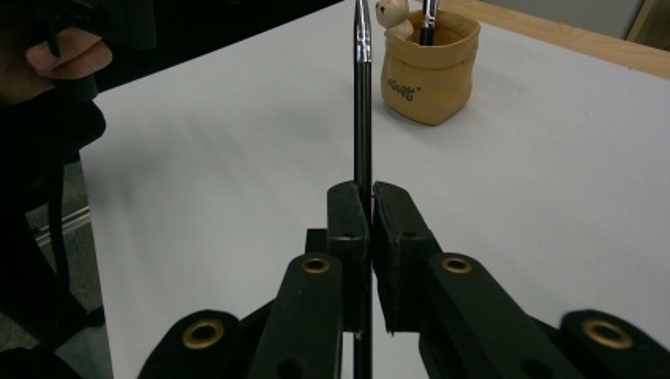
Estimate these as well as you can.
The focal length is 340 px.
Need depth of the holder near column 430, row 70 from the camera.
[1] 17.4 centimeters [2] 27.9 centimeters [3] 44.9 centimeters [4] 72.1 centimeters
[2]

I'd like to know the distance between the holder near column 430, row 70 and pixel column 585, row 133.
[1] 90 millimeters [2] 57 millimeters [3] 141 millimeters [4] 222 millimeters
[3]

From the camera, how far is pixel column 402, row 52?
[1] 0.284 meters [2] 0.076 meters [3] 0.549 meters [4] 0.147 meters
[1]

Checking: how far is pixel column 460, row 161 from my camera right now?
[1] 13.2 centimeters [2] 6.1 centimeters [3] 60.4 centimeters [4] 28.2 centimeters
[4]

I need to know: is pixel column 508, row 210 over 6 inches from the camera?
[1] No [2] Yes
[2]

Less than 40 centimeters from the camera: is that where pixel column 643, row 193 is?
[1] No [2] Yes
[2]

